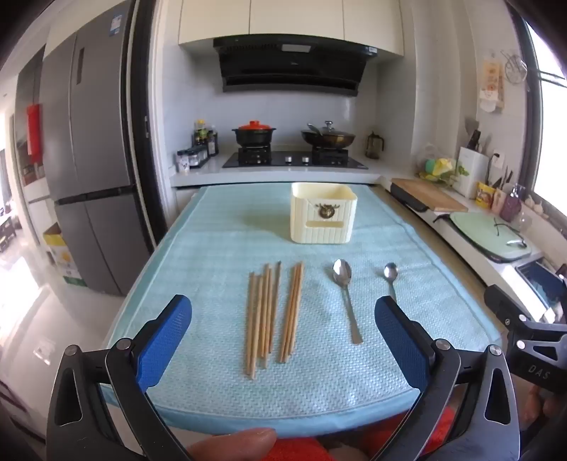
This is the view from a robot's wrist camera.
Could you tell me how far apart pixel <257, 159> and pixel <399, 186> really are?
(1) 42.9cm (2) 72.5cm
(2)
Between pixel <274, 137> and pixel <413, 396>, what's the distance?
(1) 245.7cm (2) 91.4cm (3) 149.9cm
(3)
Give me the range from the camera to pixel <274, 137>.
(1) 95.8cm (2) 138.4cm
(2)
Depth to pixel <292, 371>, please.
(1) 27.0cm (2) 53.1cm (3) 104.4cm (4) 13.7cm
(1)
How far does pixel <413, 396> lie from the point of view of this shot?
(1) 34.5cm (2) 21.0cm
(2)
